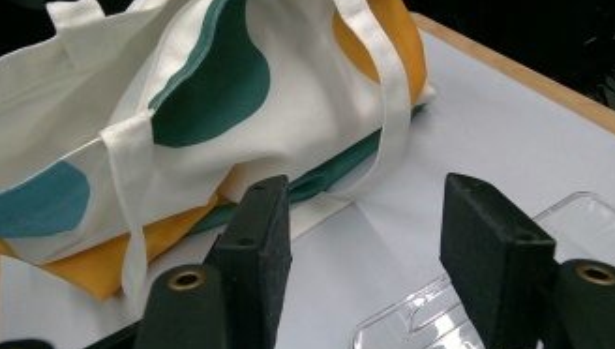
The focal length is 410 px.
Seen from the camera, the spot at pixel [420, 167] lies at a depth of 35 centimetres.
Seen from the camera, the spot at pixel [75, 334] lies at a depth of 27 centimetres.
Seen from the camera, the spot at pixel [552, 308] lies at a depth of 7 centimetres.
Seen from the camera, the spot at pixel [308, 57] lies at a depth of 28 centimetres.
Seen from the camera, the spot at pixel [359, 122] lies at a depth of 29 centimetres.
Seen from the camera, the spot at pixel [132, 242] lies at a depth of 22 centimetres.
